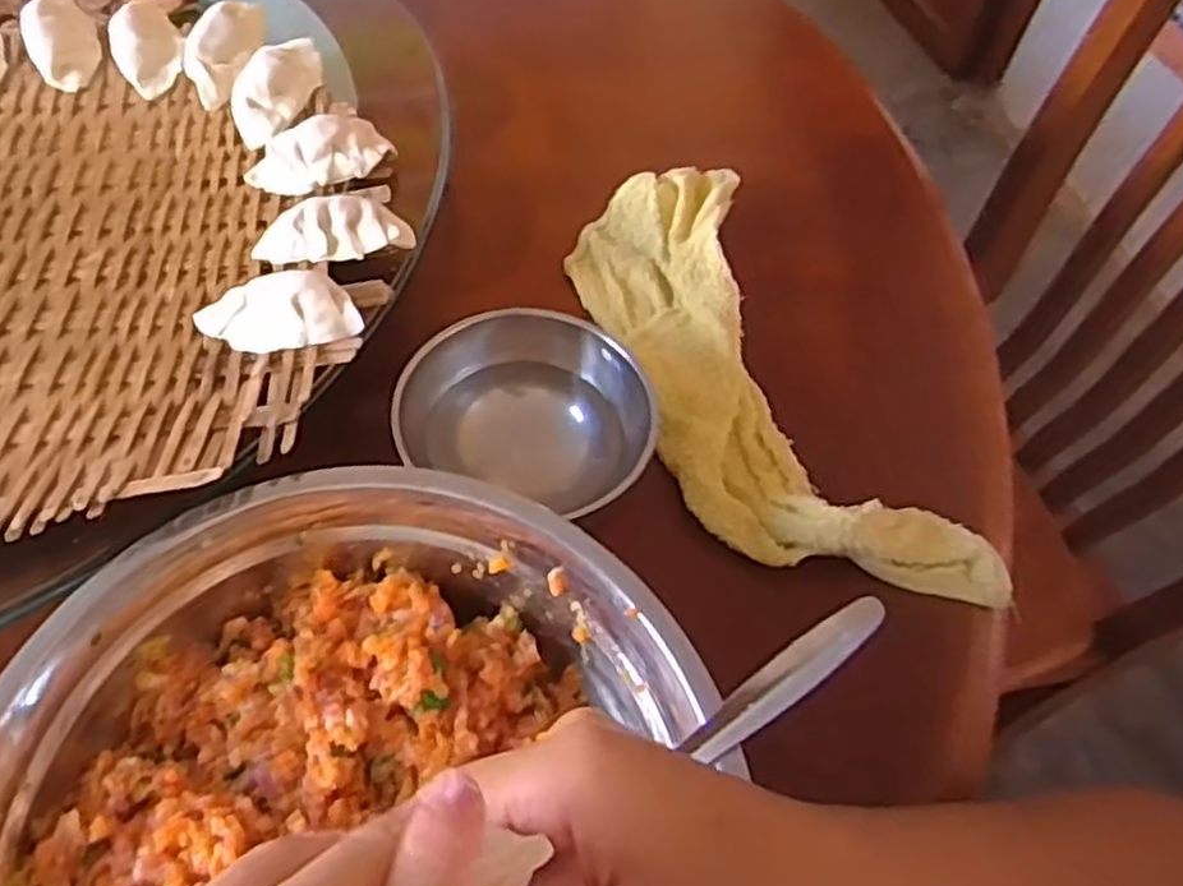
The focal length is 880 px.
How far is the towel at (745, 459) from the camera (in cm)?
43.9
